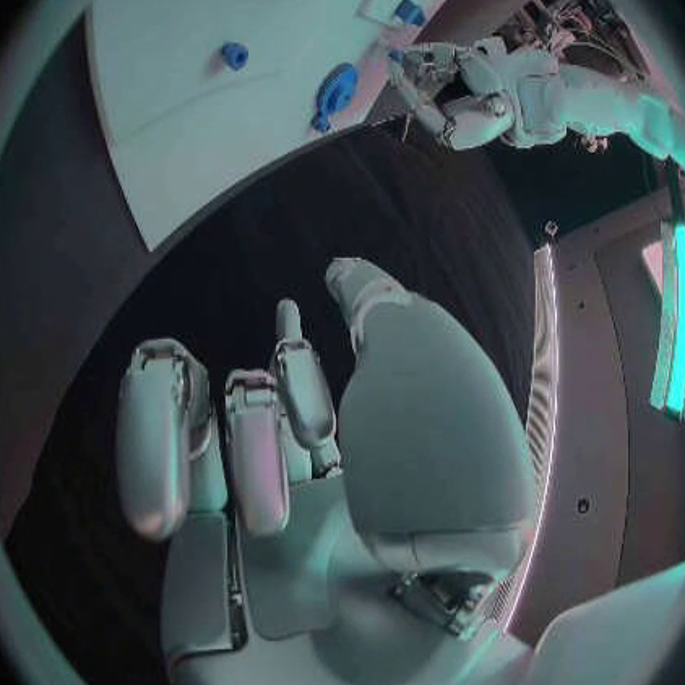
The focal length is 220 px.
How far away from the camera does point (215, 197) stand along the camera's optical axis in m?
0.202

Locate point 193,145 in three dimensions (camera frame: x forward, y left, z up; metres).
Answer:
(0.124, 0.118, 0.125)

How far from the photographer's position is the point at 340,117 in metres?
0.279

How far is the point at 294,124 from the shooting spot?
0.694 feet

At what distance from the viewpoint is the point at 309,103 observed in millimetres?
195

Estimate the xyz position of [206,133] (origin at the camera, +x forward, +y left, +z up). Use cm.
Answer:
(12.6, 10.9, 13.4)

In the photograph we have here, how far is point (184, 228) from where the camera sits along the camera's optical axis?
191mm

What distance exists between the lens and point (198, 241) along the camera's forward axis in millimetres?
217

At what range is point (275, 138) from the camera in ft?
0.681

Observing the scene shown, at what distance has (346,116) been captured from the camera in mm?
288

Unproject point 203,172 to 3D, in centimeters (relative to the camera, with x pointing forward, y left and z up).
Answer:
(15.8, 12.9, 12.6)

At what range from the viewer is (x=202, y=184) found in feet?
0.550
